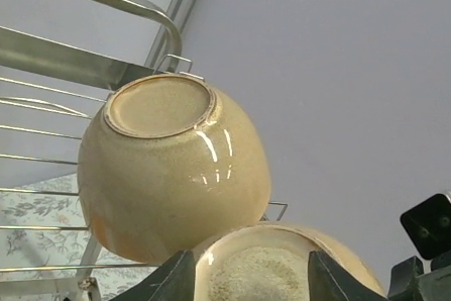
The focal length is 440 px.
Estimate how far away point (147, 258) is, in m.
0.221
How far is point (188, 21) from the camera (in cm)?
70.3
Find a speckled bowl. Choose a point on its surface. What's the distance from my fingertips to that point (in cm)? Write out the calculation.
Where the fingertips would meet: at (252, 254), depth: about 14.9 cm
Speckled bowl: at (173, 172), depth: about 20.7 cm
Forward = object depth - fingertip depth = 20.7 - 14.9 = 5.8 cm
Right of the fingertips: about -3.9 cm
Down from the fingertips: about -3.2 cm
Distance = sqrt(forward^2 + right^2 + down^2) = sqrt(5.8^2 + (-3.9)^2 + (-3.2)^2) = 7.7 cm
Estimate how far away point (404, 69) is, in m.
0.565
